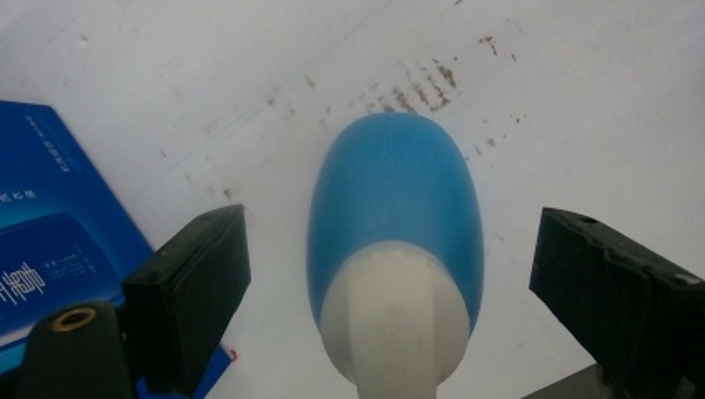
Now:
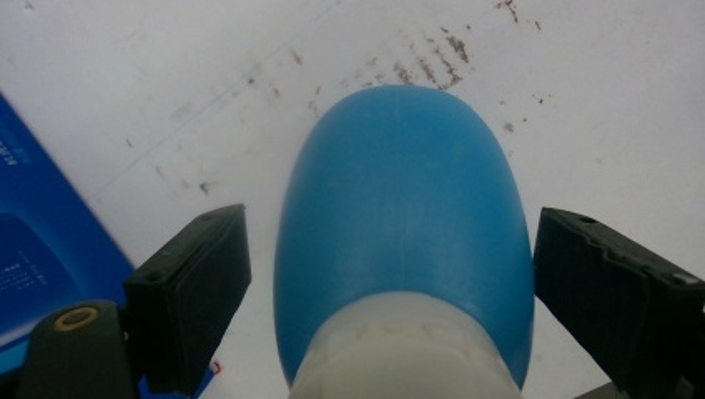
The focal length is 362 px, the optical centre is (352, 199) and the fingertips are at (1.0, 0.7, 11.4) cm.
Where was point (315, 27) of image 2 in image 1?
[326, 57]
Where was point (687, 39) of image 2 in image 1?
[637, 69]
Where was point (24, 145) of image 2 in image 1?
[74, 155]
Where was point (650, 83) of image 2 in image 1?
[609, 106]
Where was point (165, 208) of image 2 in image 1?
[192, 211]
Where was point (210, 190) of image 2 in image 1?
[232, 195]
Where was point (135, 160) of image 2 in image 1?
[168, 169]
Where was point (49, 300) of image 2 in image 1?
[98, 286]
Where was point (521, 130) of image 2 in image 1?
[501, 145]
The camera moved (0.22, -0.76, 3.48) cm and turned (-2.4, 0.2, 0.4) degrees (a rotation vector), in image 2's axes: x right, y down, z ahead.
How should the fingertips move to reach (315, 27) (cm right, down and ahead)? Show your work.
Match in image 1: (326, 57)
Lens distortion: small, but the shift is too small to rely on once the turn is undone
Estimated depth ≈ 21.2 cm
Right of the camera = (x − centre x) × depth ÷ focal length = (315 − 352) × 21.2 ÷ 362 = -2.2 cm
Down from the camera = (y − centre y) × depth ÷ focal length = (27 − 199) × 21.2 ÷ 362 = -10.1 cm
From the fingertips = (right, down, depth) − fingertips = (-2.2, -10.1, 21.2) − (1.0, 0.7, 11.4) = (-3.2, -10.8, 9.8) cm
Between the fingers? no
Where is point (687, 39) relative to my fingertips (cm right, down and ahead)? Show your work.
Match in image 1: (637, 69)
Lens distortion: small
With the camera's turn undone = (637, 69) rotated by (2.4, -0.2, -0.4) degrees = (639, 50)
Disparity in x = 639 − 687 = -48 px
Pixels from centre = 639 − 352 = 287 px
Depth = (focal length × move right − pixels from centre × move ahead) ÷ disparity = (362 × 0.22 − 287 × 3.48) ÷ (-48) = (79.64 − 998.76) ÷ (-48) = -919.12 ÷ (-48) = 19.1 cm
Right of the camera = (x − centre x) × depth ÷ focal length = (687 − 352) × 19.1 ÷ 362 = 17.7 cm
Down from the camera = (y − centre y) × depth ÷ focal length = (39 − 199) × 19.1 ÷ 362 = -8.4 cm
From the fingertips = (right, down, depth) − fingertips = (17.7, -8.4, 19.1) − (1.0, 0.7, 11.4) = (16.7, -9.1, 7.7) cm
Between the fingers? no
